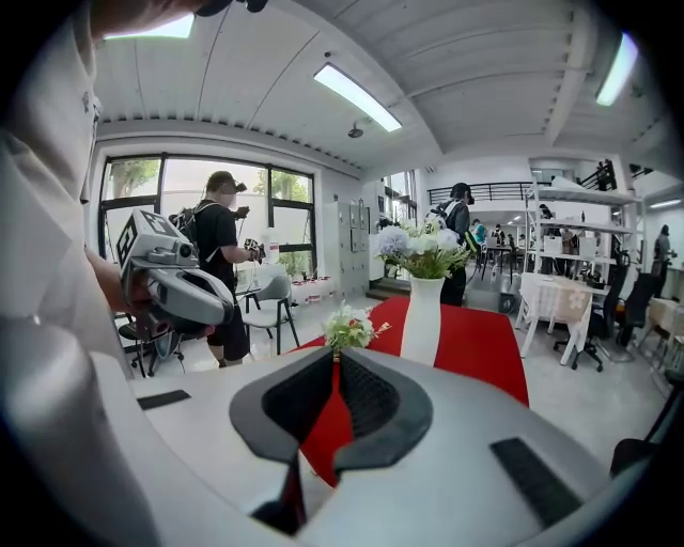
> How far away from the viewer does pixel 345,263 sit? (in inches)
116.8 in
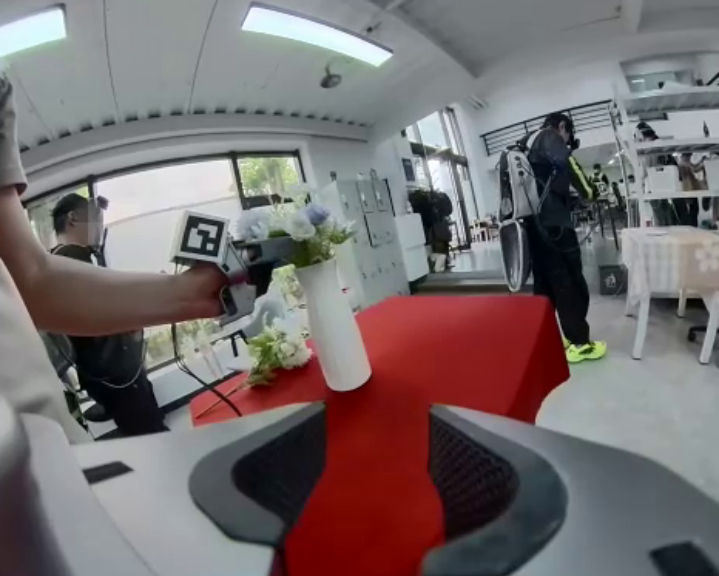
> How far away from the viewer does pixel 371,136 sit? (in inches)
141.5 in
